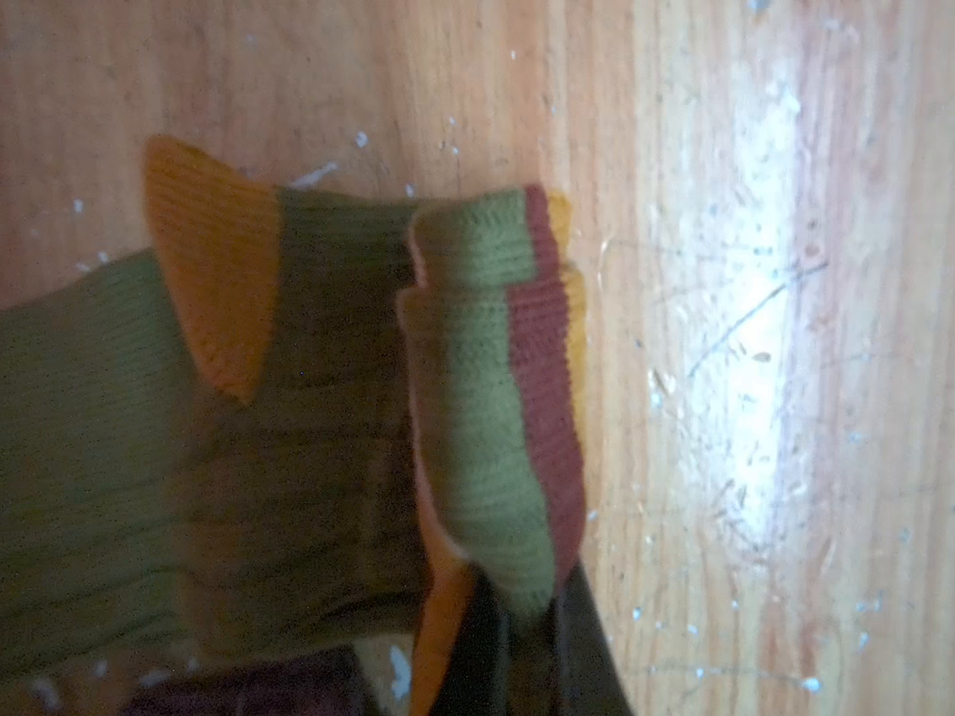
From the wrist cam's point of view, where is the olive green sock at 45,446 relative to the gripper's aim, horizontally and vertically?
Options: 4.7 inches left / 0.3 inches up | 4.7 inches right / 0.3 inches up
4.7 inches left / 0.3 inches up
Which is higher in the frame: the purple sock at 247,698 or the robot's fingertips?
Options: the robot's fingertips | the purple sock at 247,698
the robot's fingertips
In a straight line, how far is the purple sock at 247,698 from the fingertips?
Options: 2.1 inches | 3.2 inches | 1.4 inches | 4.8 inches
3.2 inches
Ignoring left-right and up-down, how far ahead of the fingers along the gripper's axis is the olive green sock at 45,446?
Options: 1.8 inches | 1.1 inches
1.1 inches
